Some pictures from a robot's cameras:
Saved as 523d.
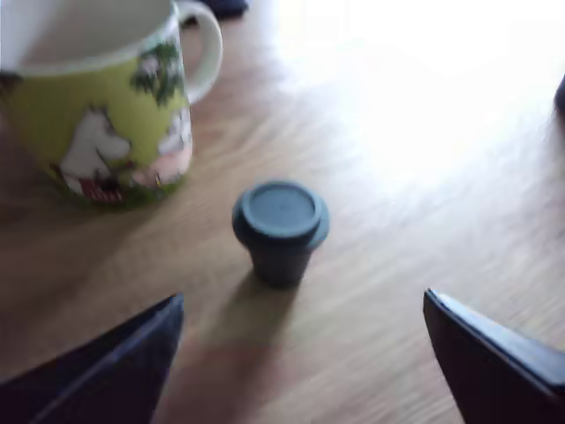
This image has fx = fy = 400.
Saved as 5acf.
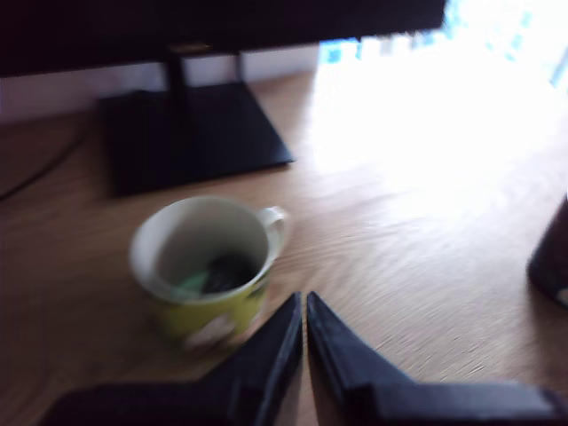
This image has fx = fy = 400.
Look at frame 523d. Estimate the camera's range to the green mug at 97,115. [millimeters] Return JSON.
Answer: {"estimate_mm": 151}
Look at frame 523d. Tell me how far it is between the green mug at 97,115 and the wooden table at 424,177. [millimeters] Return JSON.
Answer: {"estimate_mm": 161}
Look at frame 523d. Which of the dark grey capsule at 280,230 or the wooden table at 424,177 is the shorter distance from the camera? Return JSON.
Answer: {"estimate": "dark grey capsule"}
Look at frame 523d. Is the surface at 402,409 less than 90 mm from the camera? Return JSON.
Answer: {"estimate": false}
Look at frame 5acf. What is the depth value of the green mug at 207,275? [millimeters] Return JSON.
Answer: {"estimate_mm": 295}
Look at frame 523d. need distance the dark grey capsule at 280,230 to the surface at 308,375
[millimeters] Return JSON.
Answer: {"estimate_mm": 56}
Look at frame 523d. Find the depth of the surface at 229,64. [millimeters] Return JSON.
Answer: {"estimate_mm": 290}
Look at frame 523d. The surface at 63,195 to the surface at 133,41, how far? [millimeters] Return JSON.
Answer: {"estimate_mm": 85}
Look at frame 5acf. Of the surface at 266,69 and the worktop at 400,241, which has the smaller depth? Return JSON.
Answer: {"estimate": "worktop at 400,241"}
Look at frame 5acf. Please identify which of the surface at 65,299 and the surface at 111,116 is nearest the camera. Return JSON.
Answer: {"estimate": "surface at 65,299"}
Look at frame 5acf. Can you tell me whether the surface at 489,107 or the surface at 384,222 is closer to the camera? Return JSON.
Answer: {"estimate": "surface at 384,222"}
